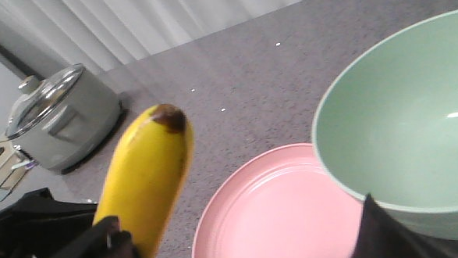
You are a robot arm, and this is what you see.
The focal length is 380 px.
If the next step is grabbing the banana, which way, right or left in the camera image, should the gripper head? left
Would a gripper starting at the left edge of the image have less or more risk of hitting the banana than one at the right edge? more
